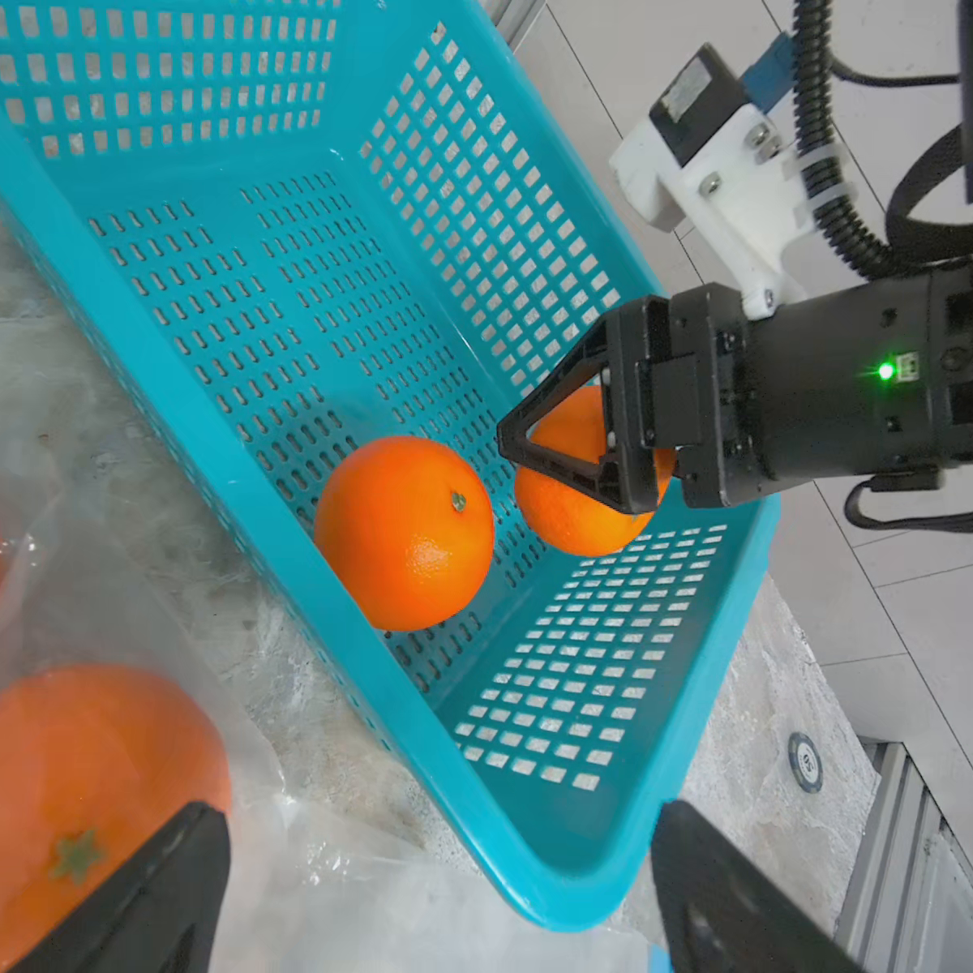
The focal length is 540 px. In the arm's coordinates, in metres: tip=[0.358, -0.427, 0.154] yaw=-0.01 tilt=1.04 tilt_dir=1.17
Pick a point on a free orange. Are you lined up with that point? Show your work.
Free orange: pixel (405, 533)
Where the gripper would land, going straight down: (245, 799)
Offset right in the image ≈ 0.029 m
Offset up in the image ≈ 0.082 m
Image right, in the arm's axes = (cos(yaw), sin(yaw)) = (cos(-0.01), sin(-0.01)) = (1.000, -0.010)
Image up, in the arm's axes = (-sin(yaw), cos(yaw)) = (0.010, 1.000)
Move = offset right × image right + offset up × image up = 0.029 × (1.000, -0.010) + 0.082 × (0.010, 1.000) = (0.030, 0.082) m
Goal = tip + move = (0.358, -0.427) + (0.030, 0.082) = (0.388, -0.345) m
Distance to move = √(0.030² + 0.082²) = 0.087 m
Lined up (within 0.02 m)? 0.087 ≥ 0.02, so no
